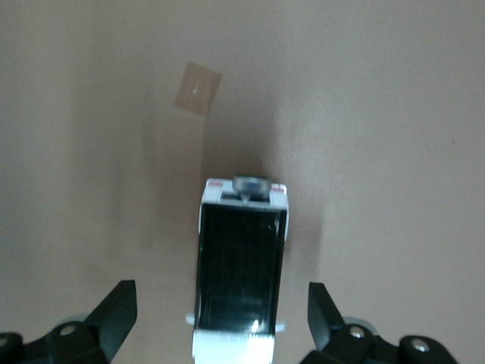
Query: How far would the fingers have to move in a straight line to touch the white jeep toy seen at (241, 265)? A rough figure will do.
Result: Roughly 3 cm.
